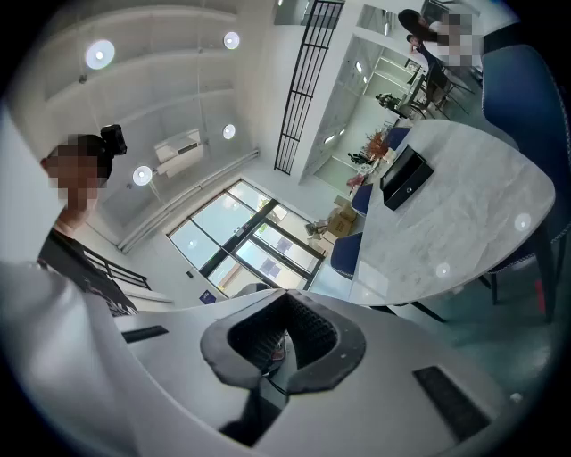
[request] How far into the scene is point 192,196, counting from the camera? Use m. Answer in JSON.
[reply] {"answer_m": 3.996}
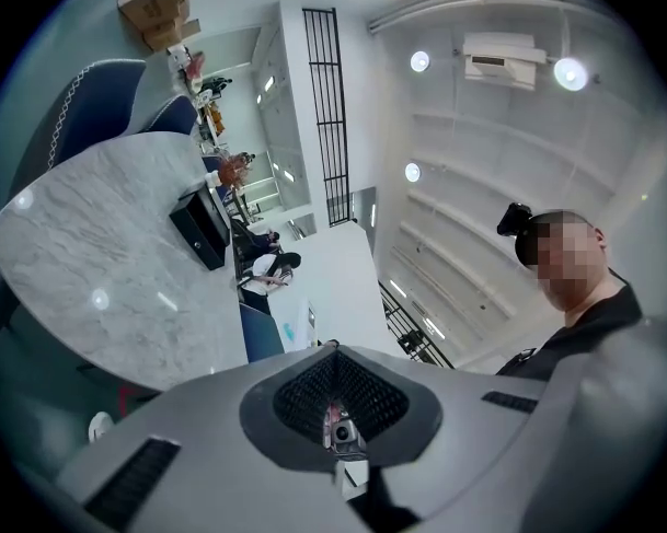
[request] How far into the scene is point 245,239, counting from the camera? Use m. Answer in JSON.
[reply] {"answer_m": 2.307}
